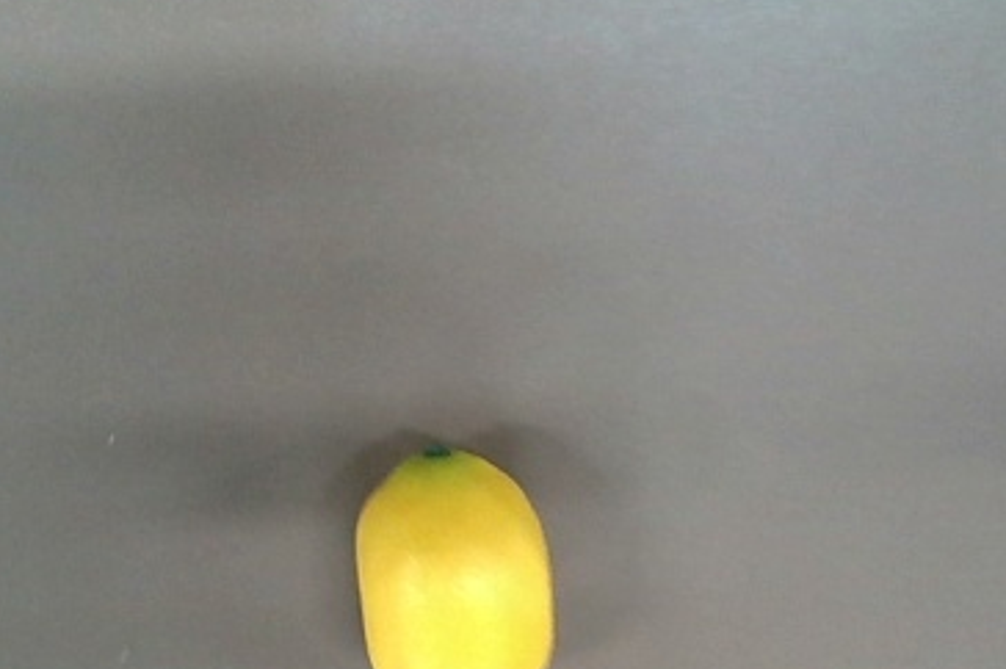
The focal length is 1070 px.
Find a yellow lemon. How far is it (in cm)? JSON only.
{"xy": [451, 548], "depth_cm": 31.4}
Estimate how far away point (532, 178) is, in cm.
32.9
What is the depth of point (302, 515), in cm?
36.6
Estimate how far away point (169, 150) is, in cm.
32.3
